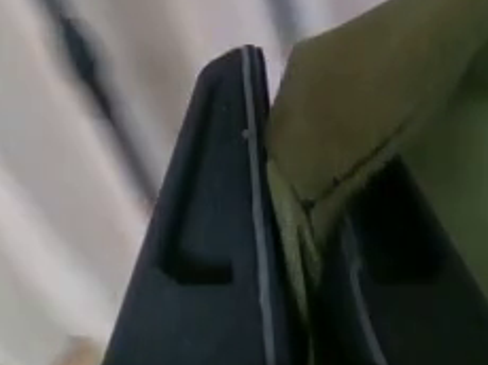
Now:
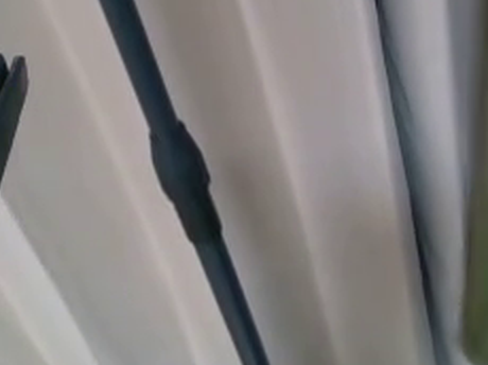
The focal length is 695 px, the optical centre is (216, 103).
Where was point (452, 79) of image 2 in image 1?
out of view
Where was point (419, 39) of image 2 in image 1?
out of view
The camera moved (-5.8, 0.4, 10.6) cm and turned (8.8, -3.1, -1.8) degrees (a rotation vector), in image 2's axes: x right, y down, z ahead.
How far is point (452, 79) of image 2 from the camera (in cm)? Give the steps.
Match in image 1: out of view, so can't triangulate
Estimated depth ≈ 64.2 cm
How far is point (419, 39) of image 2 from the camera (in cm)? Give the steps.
Match in image 1: out of view, so can't triangulate
Estimated depth ≈ 62.0 cm
